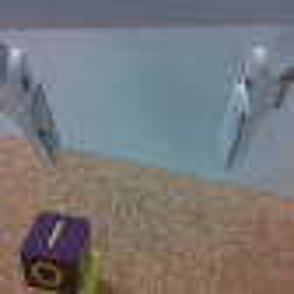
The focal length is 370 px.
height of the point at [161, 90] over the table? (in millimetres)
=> It's 79 millimetres up.
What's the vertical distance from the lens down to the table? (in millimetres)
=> The camera is at 254 millimetres.
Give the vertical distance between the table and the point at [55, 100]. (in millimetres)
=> Its height is 40 millimetres.
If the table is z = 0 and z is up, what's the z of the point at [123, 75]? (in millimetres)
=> Its height is 84 millimetres.
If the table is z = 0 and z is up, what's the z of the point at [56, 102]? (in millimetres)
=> Its height is 38 millimetres.
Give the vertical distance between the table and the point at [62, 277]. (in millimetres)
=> It's 53 millimetres up.
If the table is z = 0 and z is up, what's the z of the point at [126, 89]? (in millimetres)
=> It's 71 millimetres up.
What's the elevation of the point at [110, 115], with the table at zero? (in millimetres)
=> It's 39 millimetres up.
